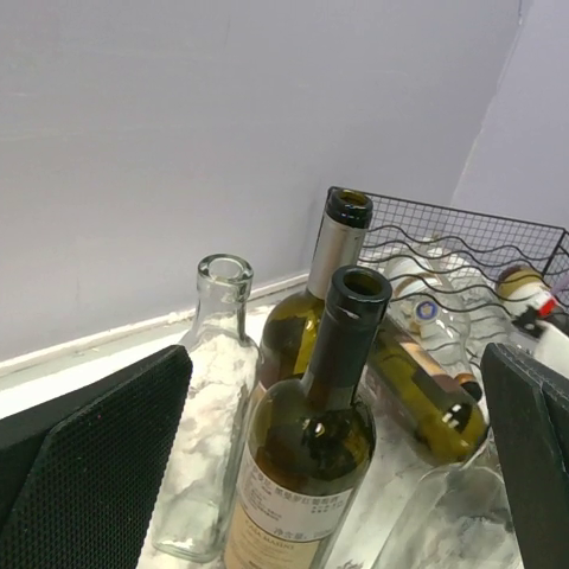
In which horizontal direction in the image should the gripper be moved to line up with the wine bottle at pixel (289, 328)?
left

Is the dark cap at pixel (349, 204) more than 12 centimetres from the gripper's fingertips in a straight line?
yes

For the wine bottle to reach the dark cap at pixel (349, 204), which vertical direction in the image does it need to move?
up

